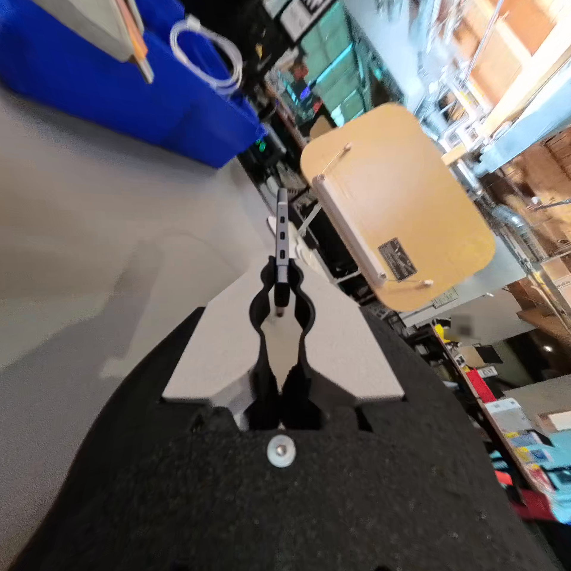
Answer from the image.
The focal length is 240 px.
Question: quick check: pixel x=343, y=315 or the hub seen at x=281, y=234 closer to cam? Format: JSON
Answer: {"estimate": "pixel x=343, y=315"}

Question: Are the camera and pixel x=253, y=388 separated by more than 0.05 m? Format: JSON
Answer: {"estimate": true}

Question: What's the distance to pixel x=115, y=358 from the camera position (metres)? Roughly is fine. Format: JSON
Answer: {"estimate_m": 0.15}

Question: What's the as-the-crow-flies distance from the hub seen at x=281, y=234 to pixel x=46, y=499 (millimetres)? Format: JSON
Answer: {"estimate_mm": 162}

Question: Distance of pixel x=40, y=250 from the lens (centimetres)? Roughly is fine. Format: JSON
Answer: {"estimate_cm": 15}

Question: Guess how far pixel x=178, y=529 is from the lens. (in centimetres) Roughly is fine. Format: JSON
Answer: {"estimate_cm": 4}

